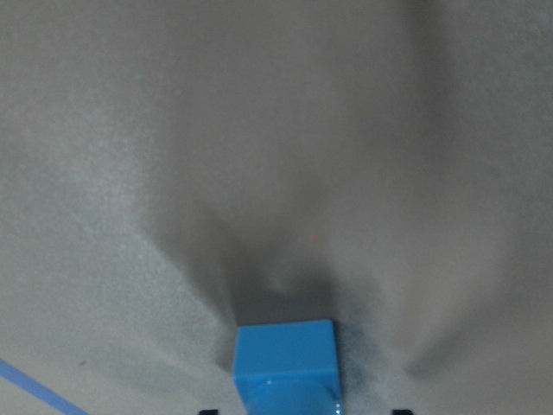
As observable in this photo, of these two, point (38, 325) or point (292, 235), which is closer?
point (292, 235)

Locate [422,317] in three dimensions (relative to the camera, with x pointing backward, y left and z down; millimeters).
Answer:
(-138, -50, 37)

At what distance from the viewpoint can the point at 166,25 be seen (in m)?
0.08

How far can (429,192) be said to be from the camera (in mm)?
105

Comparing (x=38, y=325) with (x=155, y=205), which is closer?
(x=155, y=205)

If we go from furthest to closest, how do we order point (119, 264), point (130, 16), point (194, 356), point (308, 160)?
point (194, 356), point (119, 264), point (308, 160), point (130, 16)

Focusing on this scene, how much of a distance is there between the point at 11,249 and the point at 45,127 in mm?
47

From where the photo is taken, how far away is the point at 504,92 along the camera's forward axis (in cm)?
8.8

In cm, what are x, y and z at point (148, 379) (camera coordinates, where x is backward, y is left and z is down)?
(-16.5, 5.3, 7.0)

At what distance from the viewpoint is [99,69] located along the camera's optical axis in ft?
0.28

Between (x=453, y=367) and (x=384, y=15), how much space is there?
0.447ft

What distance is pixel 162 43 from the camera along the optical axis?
0.271ft

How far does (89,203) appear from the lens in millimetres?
108

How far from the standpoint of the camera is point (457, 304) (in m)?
0.13

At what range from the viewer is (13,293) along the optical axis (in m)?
0.13

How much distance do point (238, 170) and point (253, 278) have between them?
0.04 m

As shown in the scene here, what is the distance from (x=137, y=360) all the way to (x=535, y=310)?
14.5 centimetres

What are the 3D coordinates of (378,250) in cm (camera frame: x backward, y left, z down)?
(-11.8, -3.0, 1.2)

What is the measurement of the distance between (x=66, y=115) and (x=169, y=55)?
0.096ft

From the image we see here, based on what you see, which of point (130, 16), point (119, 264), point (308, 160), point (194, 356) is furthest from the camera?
point (194, 356)

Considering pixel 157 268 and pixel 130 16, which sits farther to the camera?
pixel 157 268

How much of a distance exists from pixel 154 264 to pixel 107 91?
55 millimetres

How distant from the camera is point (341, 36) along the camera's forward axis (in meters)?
0.08
